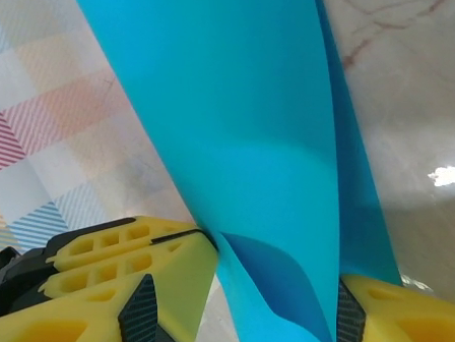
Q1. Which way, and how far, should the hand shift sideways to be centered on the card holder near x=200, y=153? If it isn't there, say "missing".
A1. missing

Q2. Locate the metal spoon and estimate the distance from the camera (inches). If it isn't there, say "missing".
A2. missing

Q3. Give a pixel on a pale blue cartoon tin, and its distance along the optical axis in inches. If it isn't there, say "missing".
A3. missing

Q4. Where in the image do you see the paper, and how far from the camera (in inches)? If it isn't there, say "missing".
A4. x=229, y=101, 4.1 inches

